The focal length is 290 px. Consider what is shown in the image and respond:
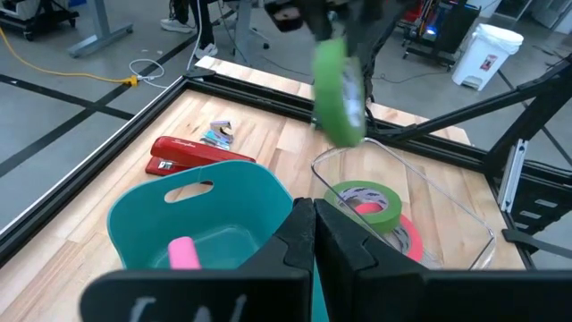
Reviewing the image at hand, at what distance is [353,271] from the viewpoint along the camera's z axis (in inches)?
2.40

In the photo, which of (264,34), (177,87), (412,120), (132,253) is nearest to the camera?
(132,253)

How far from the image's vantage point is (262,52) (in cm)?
295.1

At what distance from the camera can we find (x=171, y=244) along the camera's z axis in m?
0.31

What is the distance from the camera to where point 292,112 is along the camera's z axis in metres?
0.67

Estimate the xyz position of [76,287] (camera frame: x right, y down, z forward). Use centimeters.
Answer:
(-24.9, 14.6, 33.7)

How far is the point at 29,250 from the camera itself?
14.01 inches

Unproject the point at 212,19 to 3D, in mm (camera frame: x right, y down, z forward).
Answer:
(-748, -1418, 2826)

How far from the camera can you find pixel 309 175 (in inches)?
21.64

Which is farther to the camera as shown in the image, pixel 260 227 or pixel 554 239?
pixel 554 239

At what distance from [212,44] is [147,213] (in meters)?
2.62

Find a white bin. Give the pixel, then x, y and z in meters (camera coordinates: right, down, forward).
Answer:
(487, 54), at (2.158, -1.187, 3.105)

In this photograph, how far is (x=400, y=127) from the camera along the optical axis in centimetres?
70.9

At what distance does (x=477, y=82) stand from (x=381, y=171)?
11.390ft

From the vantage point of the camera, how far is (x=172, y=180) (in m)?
0.33

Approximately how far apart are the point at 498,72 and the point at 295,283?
463.9 cm

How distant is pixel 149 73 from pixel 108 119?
0.66 metres

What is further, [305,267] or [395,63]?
[395,63]
